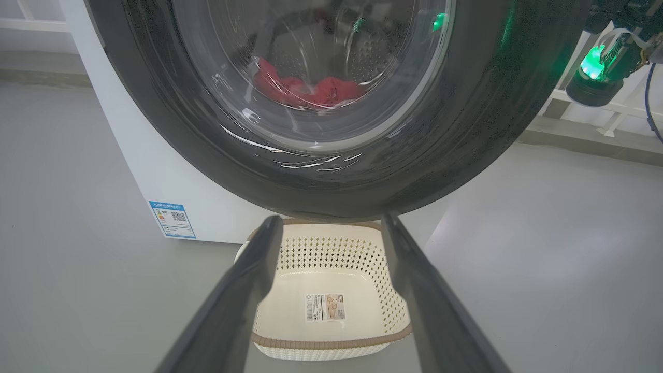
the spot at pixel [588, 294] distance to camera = 59.6 centimeters
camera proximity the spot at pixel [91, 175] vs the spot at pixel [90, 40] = the spot at pixel [90, 40]
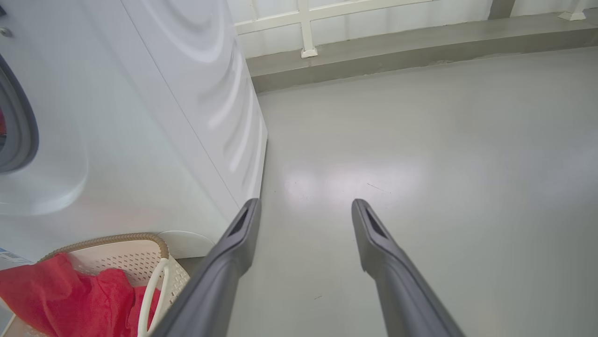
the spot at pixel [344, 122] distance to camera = 74.1 centimeters
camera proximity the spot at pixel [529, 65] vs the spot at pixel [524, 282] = the spot at pixel [524, 282]
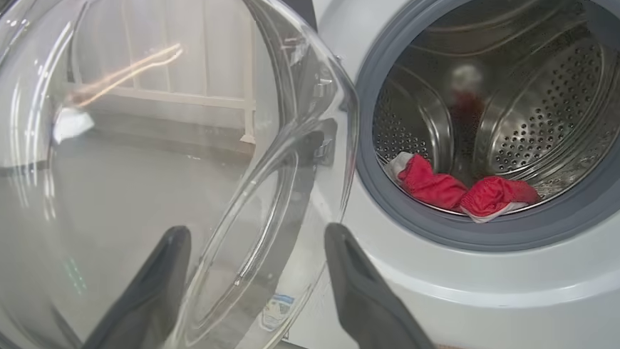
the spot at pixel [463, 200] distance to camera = 53.2 centimeters
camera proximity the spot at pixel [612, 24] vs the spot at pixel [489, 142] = the spot at pixel [612, 24]
